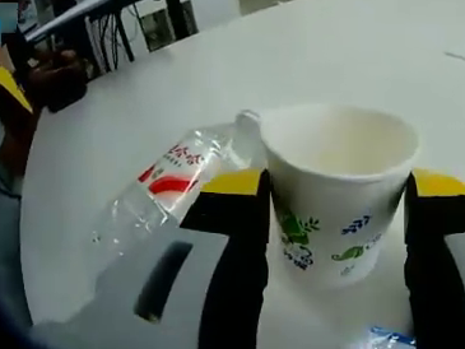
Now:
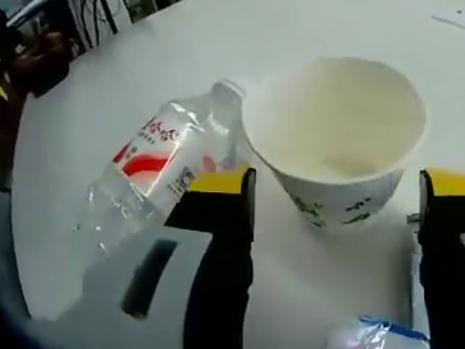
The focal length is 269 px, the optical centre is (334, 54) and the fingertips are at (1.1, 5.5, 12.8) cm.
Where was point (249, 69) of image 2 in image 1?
[267, 102]
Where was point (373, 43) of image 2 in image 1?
[387, 79]
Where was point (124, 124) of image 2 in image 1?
[146, 147]
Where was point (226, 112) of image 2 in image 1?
[246, 142]
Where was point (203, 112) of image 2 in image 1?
[224, 140]
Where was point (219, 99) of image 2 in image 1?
[241, 129]
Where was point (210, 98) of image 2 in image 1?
[233, 128]
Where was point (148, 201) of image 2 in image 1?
[171, 216]
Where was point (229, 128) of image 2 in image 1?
[250, 157]
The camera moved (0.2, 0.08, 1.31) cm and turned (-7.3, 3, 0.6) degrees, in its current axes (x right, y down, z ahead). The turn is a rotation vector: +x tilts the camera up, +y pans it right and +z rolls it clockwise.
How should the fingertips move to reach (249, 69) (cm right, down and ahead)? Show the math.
Same point in image 1: (267, 102)
Lens distortion: small
Without the rotation = (267, 102) rotated by (7.3, -3, -0.6) degrees = (253, 68)
Shift in x = 253 - 249 = 4 px, too small to triangulate
Depth ≈ 26.9 cm
Right of the camera ≈ -8.8 cm
Down from the camera ≈ 1.6 cm
Offset = (right, down, depth) - fingertips = (-8.8, 1.6, 26.9) - (1.1, 5.5, 12.8) = (-9.9, -3.9, 14.1) cm
Is that point where the fingertips would close? no
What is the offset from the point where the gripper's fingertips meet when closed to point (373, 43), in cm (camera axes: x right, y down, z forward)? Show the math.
Same point in image 1: (387, 79)
Lens distortion: small
Without the rotation = (387, 79) rotated by (7.3, -3, -0.6) degrees = (372, 44)
Shift in x = 372 - 373 = -1 px, too small to triangulate
Depth ≈ 29.5 cm
Right of the camera = (x - centre x) · depth / focal length = (373 - 334) · 29.5 / 269 = 4.3 cm
Down from the camera = (y - centre y) · depth / focal length = (43 - 54) · 29.5 / 269 = -1.2 cm
Offset = (right, down, depth) - fingertips = (4.3, -1.2, 29.5) - (1.1, 5.5, 12.8) = (3.2, -6.7, 16.7) cm
Is that point where the fingertips would close? no
